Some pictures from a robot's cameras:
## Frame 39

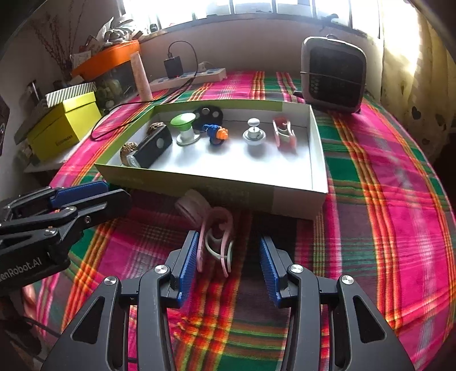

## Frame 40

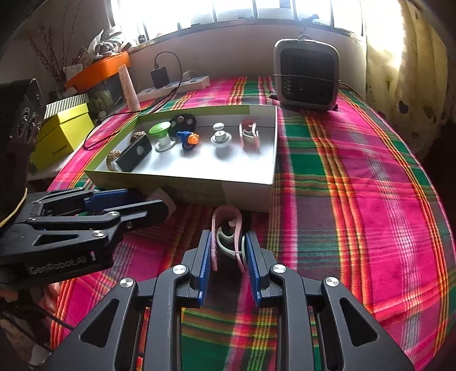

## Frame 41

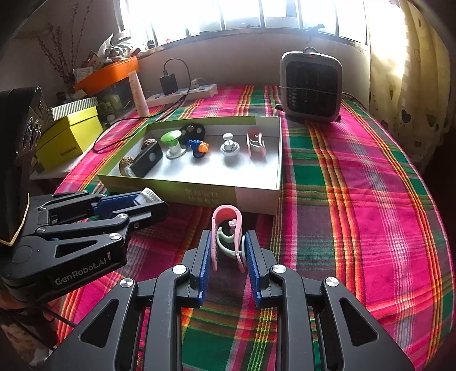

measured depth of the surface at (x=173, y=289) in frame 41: 6.4 cm
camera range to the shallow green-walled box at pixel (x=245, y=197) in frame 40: 13.7 cm
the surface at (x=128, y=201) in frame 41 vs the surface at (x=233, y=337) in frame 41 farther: the surface at (x=128, y=201) in frame 41
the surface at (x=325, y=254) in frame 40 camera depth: 11.5 cm
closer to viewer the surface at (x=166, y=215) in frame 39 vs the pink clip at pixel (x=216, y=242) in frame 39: the pink clip at pixel (x=216, y=242) in frame 39
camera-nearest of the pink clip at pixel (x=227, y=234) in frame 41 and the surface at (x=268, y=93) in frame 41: the pink clip at pixel (x=227, y=234) in frame 41
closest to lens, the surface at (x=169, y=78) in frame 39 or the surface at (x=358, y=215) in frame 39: the surface at (x=358, y=215) in frame 39
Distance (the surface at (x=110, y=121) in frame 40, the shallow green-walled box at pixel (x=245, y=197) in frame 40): 50.0 cm
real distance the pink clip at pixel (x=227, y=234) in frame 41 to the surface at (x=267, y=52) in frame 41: 62.0 cm
